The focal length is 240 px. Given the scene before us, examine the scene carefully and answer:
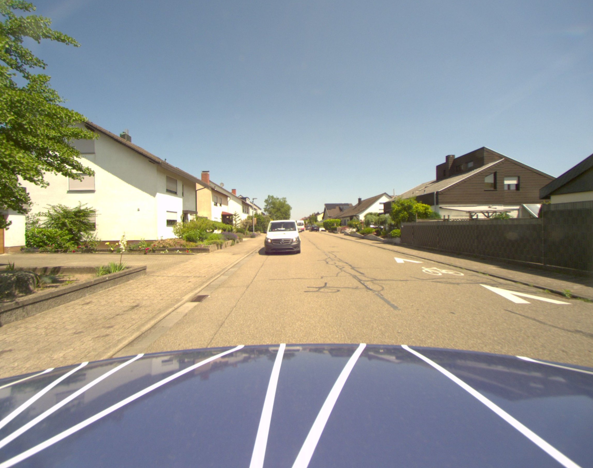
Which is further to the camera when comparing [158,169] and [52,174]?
[158,169]

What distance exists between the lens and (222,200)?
32500mm

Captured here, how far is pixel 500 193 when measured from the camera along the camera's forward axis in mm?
20412

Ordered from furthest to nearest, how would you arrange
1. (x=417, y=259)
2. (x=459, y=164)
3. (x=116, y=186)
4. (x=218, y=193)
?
(x=218, y=193) > (x=459, y=164) > (x=116, y=186) > (x=417, y=259)

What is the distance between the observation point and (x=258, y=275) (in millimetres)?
7956

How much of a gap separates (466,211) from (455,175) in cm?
508

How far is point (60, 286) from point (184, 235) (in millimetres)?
10364

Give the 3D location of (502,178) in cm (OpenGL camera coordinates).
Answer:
(1679, 457, -2030)

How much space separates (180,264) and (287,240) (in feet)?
17.7

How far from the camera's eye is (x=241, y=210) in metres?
46.7

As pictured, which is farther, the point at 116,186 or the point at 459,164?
the point at 459,164

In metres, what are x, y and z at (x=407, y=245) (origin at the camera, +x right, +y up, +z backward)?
(6.80, -0.72, -15.10)

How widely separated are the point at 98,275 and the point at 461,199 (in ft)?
78.7

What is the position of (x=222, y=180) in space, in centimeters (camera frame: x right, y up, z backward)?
(-1556, 1100, -4783)

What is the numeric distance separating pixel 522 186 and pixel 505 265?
19.3m

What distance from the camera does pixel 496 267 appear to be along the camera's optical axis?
824 cm

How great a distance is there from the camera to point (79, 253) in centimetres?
1247

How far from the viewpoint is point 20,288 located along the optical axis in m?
4.90

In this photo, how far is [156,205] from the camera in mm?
16305

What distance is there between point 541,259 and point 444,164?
22.9m

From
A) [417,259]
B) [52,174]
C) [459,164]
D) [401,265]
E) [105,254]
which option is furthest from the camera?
[459,164]

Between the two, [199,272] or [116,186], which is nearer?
[199,272]

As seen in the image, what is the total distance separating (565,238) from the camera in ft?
23.0
